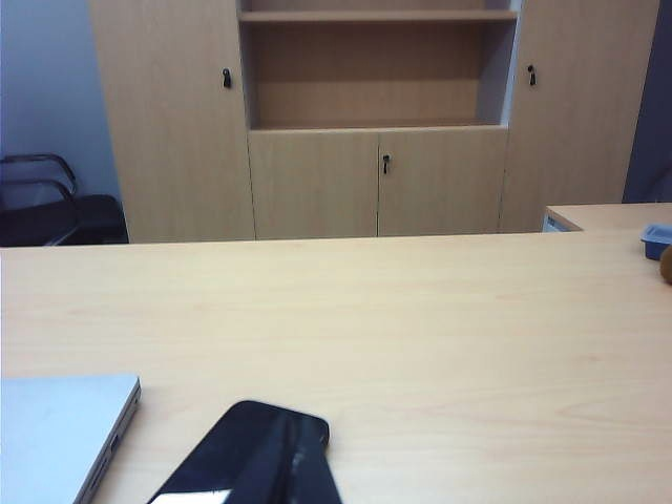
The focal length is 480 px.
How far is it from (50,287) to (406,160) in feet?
4.992

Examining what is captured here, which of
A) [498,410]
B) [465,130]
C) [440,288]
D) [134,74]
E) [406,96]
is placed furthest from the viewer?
[406,96]

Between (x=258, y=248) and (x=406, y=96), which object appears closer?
(x=258, y=248)

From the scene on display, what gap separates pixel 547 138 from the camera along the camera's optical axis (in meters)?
1.926

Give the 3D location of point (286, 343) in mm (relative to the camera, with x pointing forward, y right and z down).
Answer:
(469, -55, 92)

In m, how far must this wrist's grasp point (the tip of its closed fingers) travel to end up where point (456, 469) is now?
0.265

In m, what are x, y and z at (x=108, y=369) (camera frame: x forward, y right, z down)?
(0.432, -0.210, 0.107)

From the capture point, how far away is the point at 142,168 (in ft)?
6.133

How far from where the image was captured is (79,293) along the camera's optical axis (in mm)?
576

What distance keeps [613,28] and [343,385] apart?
6.401ft

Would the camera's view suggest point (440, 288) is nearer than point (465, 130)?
Yes

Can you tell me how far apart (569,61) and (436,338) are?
1.745 m

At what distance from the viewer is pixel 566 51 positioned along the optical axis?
1805 millimetres

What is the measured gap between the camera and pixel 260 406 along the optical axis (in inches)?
14.22

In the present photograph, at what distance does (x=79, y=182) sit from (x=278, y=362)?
2339 mm

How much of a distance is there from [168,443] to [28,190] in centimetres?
240.3

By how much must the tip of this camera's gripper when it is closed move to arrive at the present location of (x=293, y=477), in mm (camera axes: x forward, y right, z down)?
(199, -21, 102)

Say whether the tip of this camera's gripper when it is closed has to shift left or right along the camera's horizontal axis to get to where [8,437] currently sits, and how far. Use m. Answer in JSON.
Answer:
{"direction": "left", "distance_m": 0.215}

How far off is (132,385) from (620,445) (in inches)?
14.33

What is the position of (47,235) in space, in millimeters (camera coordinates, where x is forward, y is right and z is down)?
(1847, -1132, -57)

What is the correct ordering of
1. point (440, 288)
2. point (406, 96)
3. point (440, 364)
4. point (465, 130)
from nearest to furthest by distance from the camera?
point (440, 364) → point (440, 288) → point (465, 130) → point (406, 96)

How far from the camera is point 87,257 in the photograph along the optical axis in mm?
690

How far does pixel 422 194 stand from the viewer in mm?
1981

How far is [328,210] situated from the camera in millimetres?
1981

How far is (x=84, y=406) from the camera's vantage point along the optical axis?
1.154 feet

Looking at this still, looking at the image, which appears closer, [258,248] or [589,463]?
[589,463]

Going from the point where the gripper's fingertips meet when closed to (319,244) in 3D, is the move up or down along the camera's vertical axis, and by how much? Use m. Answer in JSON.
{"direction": "up", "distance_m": 0.047}
